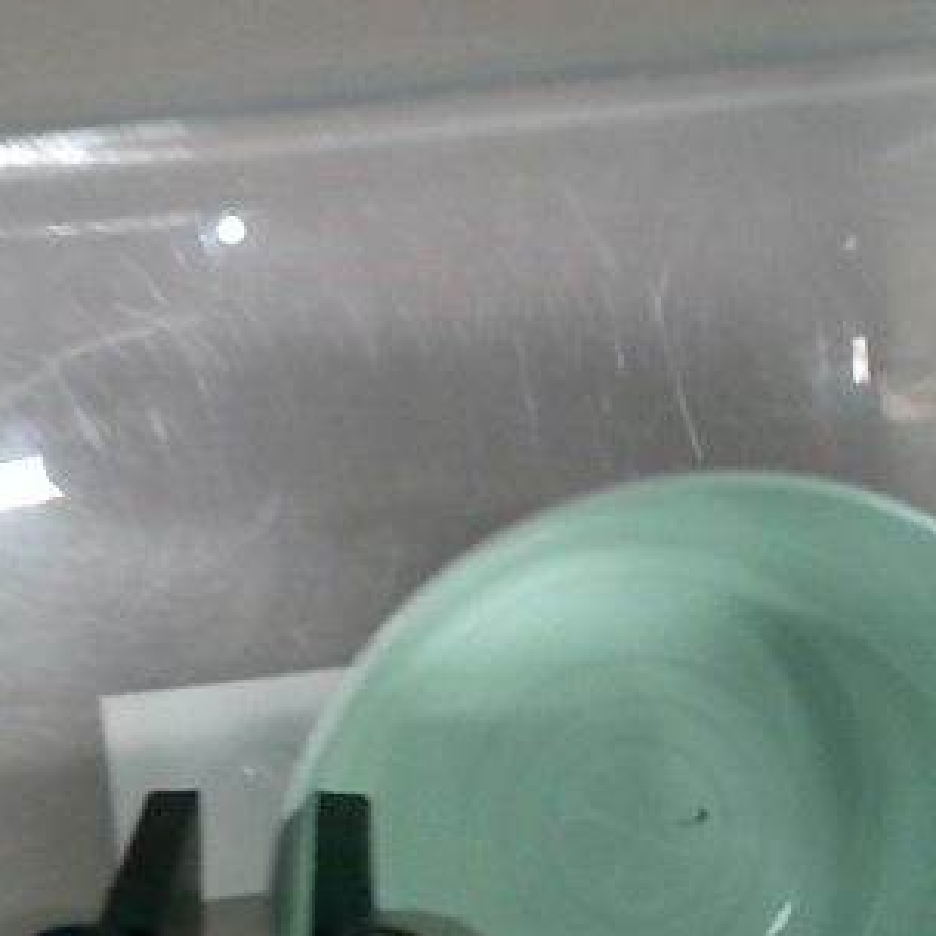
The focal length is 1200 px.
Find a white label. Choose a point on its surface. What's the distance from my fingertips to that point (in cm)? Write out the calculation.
Where the fingertips would meet: pixel (252, 910), depth ~ 16.4 cm
White label: pixel (211, 739), depth ~ 19.7 cm
Ahead = object depth - fingertip depth = 19.7 - 16.4 = 3.3 cm
Right of the fingertips ~ -0.9 cm
Down from the fingertips ~ -1.6 cm
Total distance = sqrt(ahead**2 + right**2 + down**2) = sqrt(3.3**2 + (-0.9)**2 + (-1.6)**2) = 3.8 cm
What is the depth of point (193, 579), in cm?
19.8
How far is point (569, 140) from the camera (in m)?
0.20
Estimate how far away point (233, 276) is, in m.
0.20
